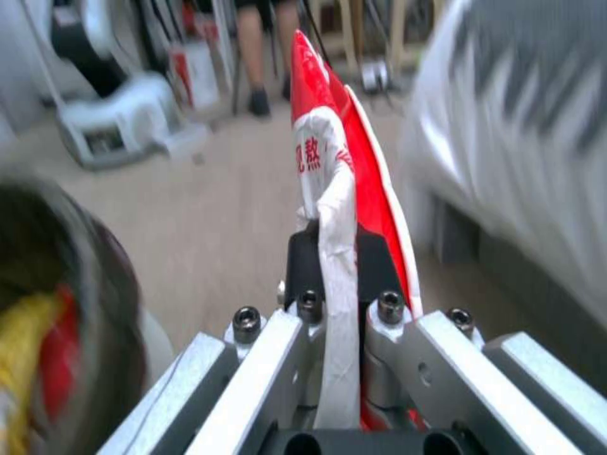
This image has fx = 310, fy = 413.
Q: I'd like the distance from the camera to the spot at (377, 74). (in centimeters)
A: 176.8 centimeters
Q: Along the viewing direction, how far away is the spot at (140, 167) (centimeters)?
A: 150.7 centimeters
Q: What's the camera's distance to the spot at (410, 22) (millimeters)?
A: 1906 millimeters
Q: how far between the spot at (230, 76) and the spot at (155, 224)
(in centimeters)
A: 131.2 centimeters
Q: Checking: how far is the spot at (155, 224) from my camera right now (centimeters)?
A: 113.6 centimeters
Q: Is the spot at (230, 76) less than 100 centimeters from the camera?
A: Nope
